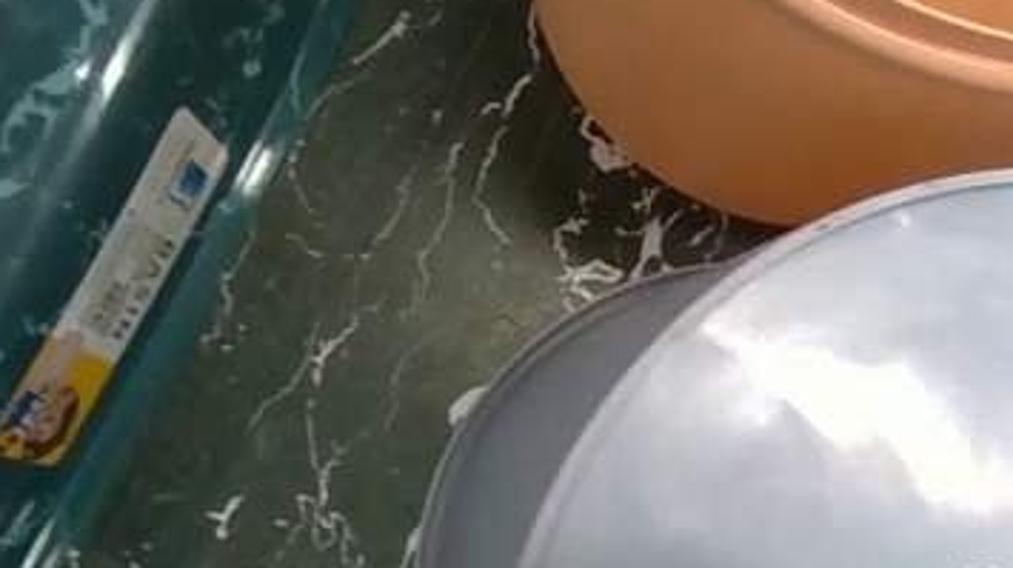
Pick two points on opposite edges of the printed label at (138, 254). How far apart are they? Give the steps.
Actual span ~ 12.3 cm
Endpoints: (20, 459), (207, 136)
Span in pixels = sqrt((207 - 20)**2 + (459 - 136)**2) = 373 px
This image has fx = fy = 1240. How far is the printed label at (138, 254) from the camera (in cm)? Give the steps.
Depth = focal length * actual span / span in pixels = 1240 * 12.3 / 373 = 40.9 cm
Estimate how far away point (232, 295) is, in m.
0.45
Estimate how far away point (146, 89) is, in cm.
37.9
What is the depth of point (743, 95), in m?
0.31
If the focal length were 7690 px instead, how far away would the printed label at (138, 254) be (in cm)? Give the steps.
Depth = focal length * actual span / span in pixels = 7690 * 12.3 / 373 = 253.6 cm
